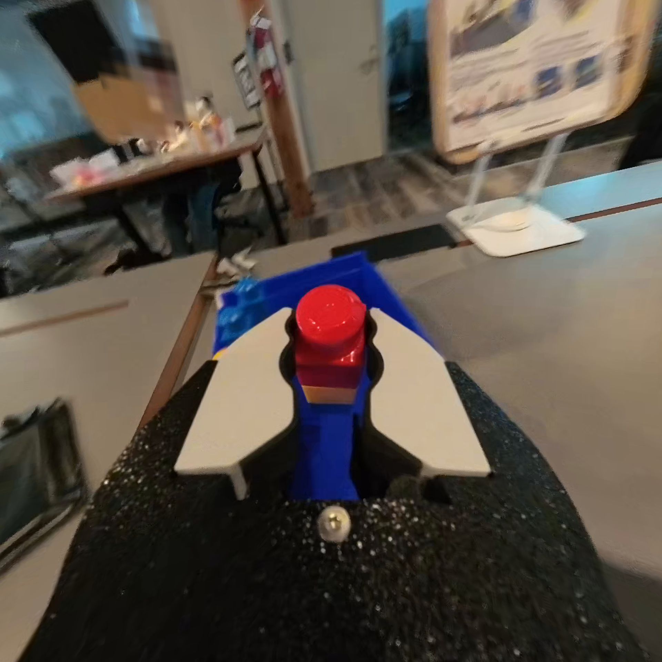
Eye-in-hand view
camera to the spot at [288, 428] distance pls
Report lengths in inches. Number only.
2.8
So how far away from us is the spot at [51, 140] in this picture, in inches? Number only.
124.9
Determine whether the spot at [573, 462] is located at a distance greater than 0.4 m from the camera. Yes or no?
no
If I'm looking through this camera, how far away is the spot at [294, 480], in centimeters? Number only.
29.1
